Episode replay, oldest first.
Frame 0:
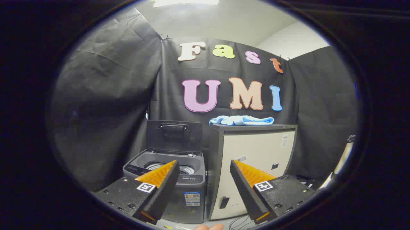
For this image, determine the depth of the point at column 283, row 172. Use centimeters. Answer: ~36.8 centimetres
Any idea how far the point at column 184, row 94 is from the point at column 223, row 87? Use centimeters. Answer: ~31.5 centimetres
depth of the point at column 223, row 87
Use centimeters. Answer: ~80.9 centimetres
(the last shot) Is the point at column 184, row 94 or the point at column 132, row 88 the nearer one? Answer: the point at column 132, row 88
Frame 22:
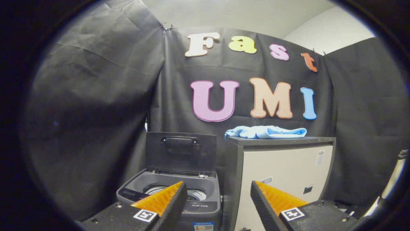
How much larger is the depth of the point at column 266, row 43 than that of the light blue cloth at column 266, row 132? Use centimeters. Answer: ~58.9 centimetres
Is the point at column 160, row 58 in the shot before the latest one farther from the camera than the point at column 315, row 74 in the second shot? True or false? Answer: false
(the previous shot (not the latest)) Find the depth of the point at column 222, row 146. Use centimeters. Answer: ~32.8 centimetres
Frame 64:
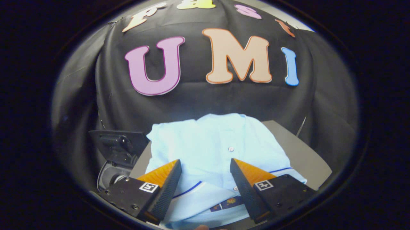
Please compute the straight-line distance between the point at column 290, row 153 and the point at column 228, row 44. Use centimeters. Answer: ~47.1 centimetres
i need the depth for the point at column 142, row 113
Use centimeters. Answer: ~46.9 centimetres
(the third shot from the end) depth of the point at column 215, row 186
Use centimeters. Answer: ~32.5 centimetres
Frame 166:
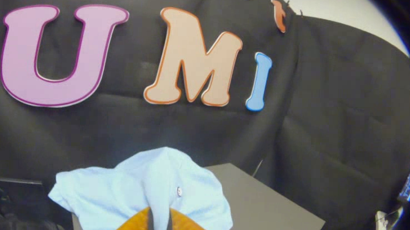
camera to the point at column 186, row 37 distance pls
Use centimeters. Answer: ~45.3 centimetres
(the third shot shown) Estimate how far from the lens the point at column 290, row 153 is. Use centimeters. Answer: ~15.1 centimetres
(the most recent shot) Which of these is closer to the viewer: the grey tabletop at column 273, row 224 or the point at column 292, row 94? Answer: the grey tabletop at column 273, row 224
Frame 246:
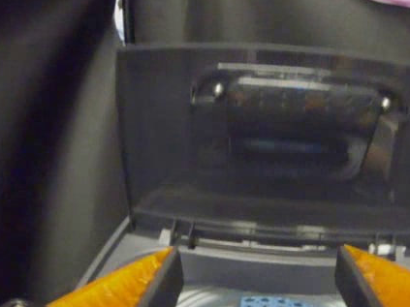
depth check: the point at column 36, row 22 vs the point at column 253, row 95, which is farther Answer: the point at column 36, row 22
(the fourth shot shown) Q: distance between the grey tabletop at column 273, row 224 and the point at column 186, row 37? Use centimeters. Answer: ~51.5 centimetres
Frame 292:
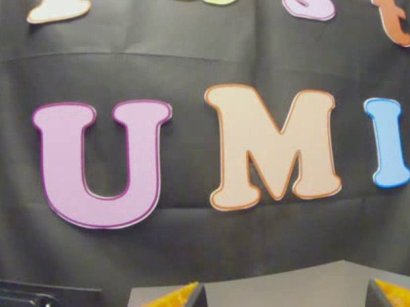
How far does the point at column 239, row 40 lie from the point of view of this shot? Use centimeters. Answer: ~76.0 centimetres
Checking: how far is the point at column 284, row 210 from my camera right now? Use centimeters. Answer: ~69.5 centimetres
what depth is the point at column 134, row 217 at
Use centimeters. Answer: ~64.7 centimetres
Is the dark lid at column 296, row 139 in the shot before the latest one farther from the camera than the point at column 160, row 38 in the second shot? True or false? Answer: false
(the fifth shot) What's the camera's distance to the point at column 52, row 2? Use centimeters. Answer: ~29.9 centimetres
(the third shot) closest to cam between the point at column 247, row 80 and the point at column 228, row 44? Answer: the point at column 228, row 44
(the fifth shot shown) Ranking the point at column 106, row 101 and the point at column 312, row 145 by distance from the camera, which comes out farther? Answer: the point at column 106, row 101
